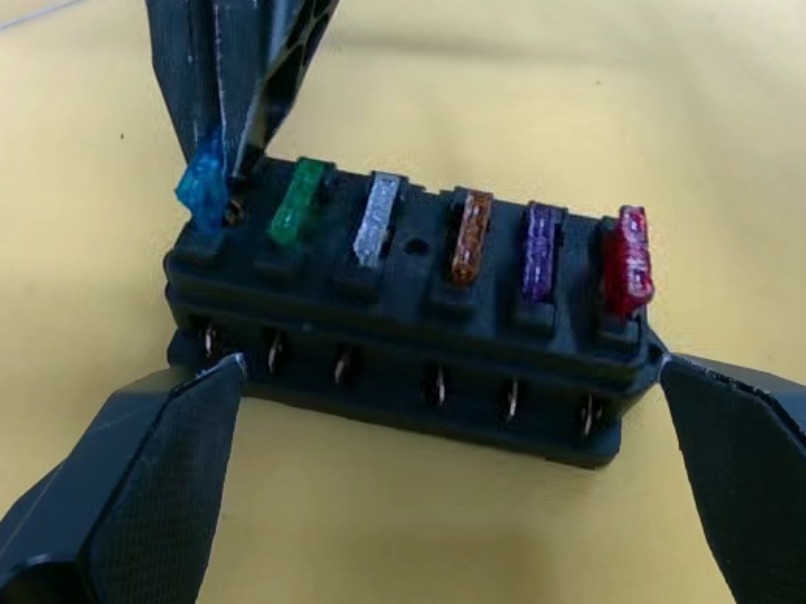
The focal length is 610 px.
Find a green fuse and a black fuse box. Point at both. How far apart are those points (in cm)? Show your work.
Green fuse: at (294, 213), depth ≈ 11.2 cm
Black fuse box: at (393, 345), depth ≈ 11.4 cm
Difference across the image ≈ 3.0 cm
Depth difference = 11.4 - 11.2 = 0.2 cm
Distance = √(difference across the image² + depth difference²) = √(3.0² + 0.2²) = 3.0 cm
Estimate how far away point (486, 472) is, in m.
0.124
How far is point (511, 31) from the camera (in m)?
0.212
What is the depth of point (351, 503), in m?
0.119
